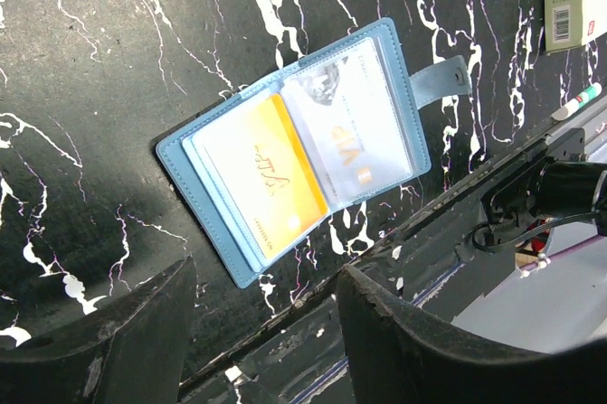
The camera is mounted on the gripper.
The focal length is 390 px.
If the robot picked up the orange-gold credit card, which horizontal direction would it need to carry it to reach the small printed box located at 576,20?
Right.
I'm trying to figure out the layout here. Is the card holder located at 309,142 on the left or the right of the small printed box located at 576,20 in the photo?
Left.
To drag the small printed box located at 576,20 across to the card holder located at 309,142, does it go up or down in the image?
Down.
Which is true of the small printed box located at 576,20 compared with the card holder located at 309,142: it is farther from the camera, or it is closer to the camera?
Farther.
